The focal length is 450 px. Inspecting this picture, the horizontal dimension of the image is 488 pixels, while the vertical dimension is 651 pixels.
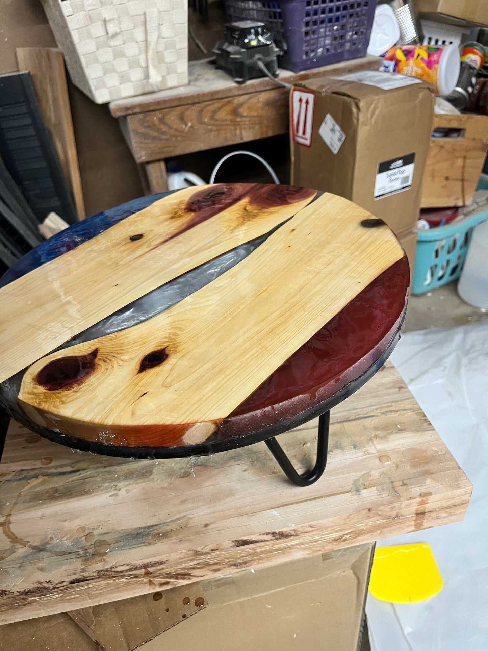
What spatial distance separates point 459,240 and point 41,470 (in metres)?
1.48

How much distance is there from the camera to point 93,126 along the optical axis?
140cm

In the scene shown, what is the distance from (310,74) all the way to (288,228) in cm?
77

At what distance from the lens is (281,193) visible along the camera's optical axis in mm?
810

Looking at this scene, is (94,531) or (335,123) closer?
(94,531)

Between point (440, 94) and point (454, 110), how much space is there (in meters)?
0.13

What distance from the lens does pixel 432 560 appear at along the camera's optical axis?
1.00 meters

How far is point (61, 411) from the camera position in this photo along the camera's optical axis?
448 millimetres

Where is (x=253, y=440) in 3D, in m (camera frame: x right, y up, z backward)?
(0.01, -0.12, -0.46)

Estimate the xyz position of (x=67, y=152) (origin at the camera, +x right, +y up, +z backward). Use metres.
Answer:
(-0.50, 0.49, -1.29)

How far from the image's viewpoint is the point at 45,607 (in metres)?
0.64

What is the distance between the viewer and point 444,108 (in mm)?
1438

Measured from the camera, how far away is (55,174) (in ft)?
4.32

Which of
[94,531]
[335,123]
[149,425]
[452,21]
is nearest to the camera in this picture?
[149,425]

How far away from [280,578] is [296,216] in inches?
23.4

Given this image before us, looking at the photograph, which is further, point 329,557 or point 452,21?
point 452,21

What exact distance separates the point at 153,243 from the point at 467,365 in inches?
42.4

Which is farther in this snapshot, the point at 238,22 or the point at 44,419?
the point at 238,22

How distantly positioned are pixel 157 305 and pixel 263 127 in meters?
0.88

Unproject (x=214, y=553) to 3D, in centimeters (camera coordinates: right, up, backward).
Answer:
(-4, -32, -65)

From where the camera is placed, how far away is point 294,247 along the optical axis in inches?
25.9

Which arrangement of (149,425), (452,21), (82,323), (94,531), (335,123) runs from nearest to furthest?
(149,425) → (82,323) → (94,531) → (335,123) → (452,21)

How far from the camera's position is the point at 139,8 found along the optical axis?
3.35 ft
